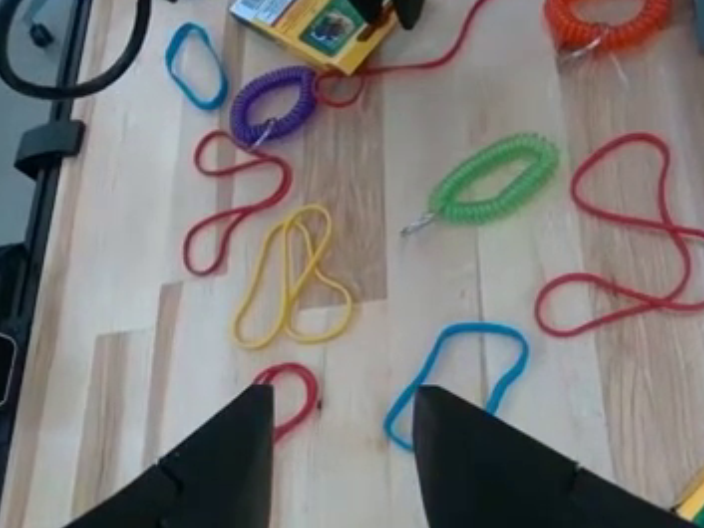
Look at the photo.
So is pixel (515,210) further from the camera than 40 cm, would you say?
no
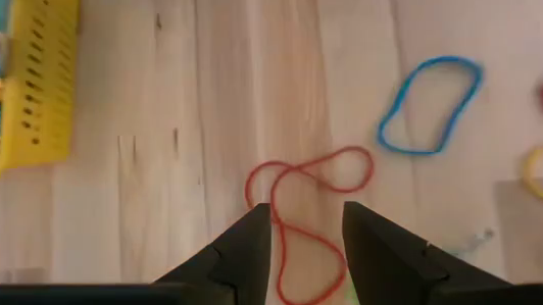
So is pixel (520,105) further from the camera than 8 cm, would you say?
yes
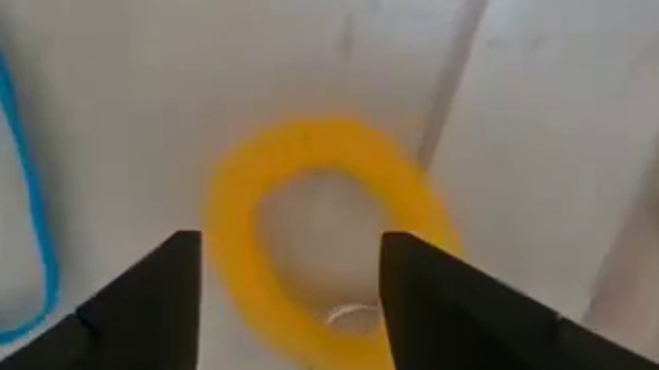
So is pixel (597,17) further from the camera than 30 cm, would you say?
no
